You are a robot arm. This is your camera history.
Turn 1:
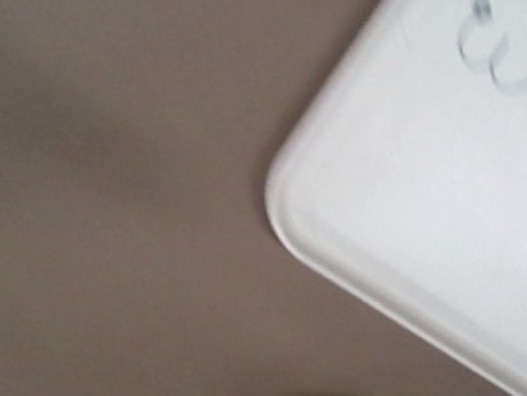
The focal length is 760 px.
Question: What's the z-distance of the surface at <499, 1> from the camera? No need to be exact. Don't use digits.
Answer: Thirty-four centimetres

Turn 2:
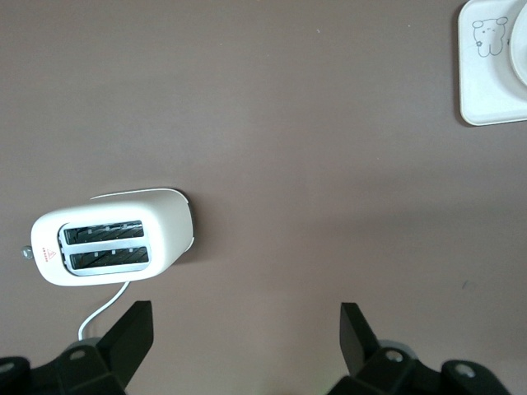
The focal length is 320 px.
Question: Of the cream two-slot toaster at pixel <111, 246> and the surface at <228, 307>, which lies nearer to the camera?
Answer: The cream two-slot toaster at pixel <111, 246>

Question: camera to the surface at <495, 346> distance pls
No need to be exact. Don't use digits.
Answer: Sixty-six centimetres

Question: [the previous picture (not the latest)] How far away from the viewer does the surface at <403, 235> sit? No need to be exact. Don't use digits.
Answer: Thirty-six centimetres

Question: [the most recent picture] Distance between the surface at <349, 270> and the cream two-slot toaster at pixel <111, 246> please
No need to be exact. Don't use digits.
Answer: Forty-four centimetres

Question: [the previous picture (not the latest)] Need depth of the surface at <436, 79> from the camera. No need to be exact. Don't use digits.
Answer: Thirty-five centimetres

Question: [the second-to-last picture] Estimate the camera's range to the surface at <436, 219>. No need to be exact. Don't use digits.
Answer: Thirty-six centimetres

